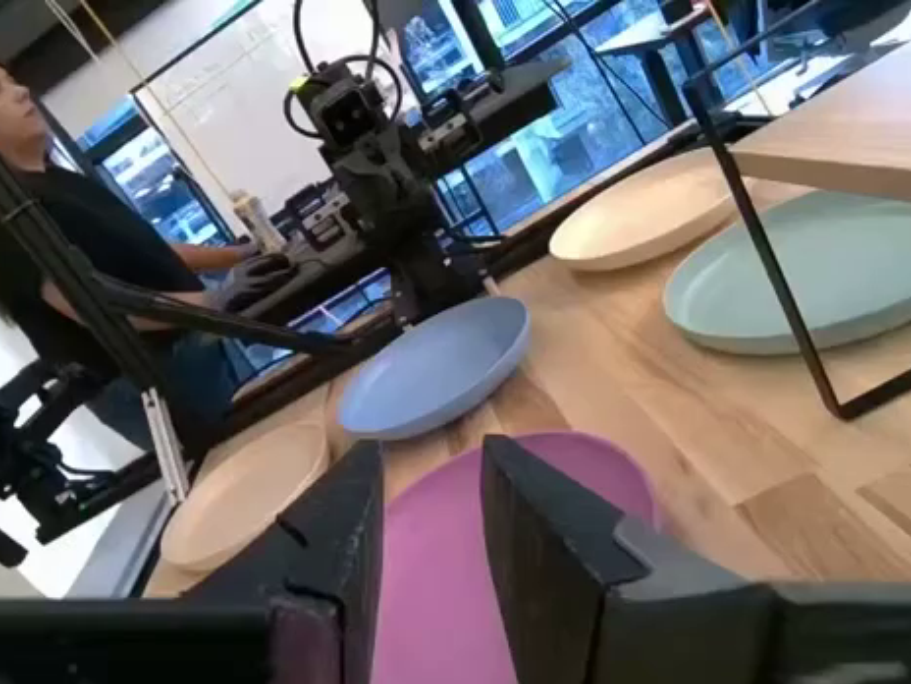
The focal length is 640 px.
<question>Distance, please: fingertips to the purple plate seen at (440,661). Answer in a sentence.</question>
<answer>The Euclidean distance from the gripper fingertips to the purple plate seen at (440,661) is 25.1 cm.</answer>
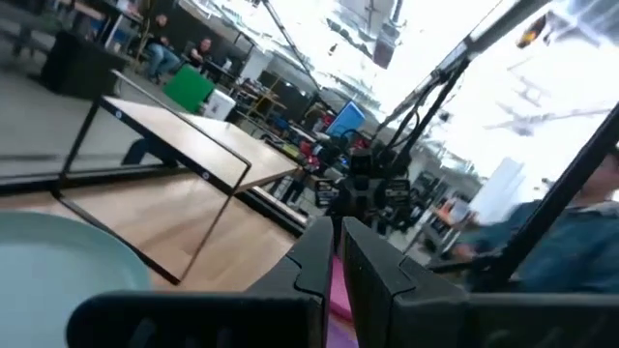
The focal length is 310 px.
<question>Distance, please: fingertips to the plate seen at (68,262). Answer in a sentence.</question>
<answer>The Euclidean distance from the gripper fingertips to the plate seen at (68,262) is 34.1 cm.</answer>
